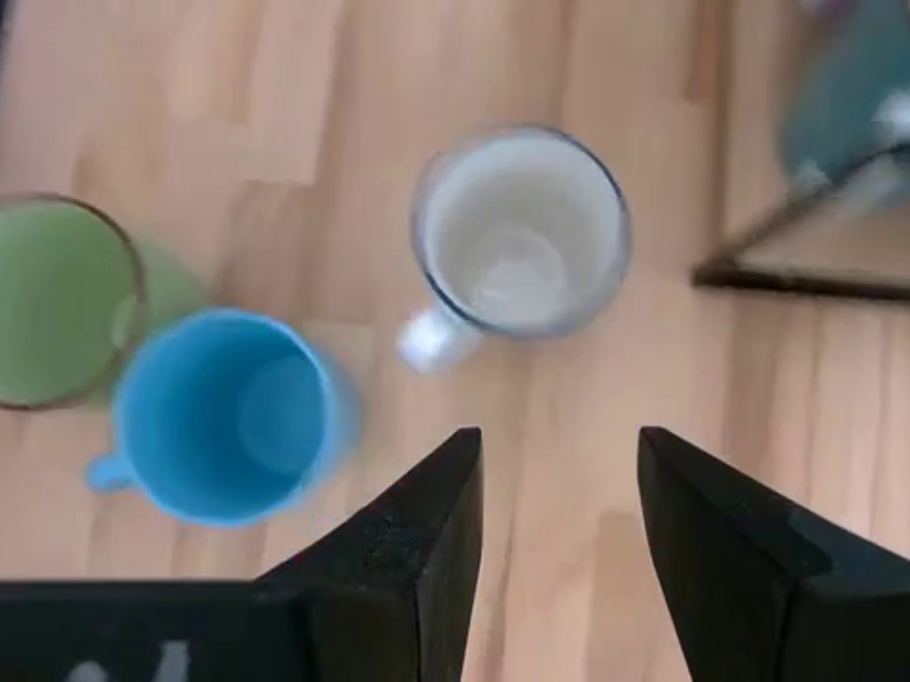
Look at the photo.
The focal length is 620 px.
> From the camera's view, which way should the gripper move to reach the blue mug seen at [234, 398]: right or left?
Left
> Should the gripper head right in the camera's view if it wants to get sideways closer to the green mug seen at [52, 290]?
No
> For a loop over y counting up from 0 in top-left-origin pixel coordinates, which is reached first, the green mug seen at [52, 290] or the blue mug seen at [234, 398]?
The green mug
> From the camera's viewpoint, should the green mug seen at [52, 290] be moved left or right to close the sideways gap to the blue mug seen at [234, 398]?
Right
